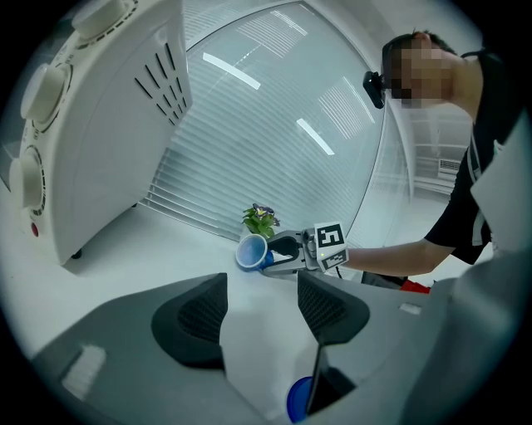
(1) Jaw opening for the blue cup seen at column 253, row 256?
1: 7.6 centimetres
2: 12.7 centimetres
3: 21.1 centimetres
4: 35.3 centimetres
Solution: 1
(2) Can you tell how far the blue cup seen at column 253, row 256 is from the camera?
1: 47.9 centimetres
2: 27.2 centimetres
3: 8.8 centimetres
4: 15.5 centimetres
Solution: 2
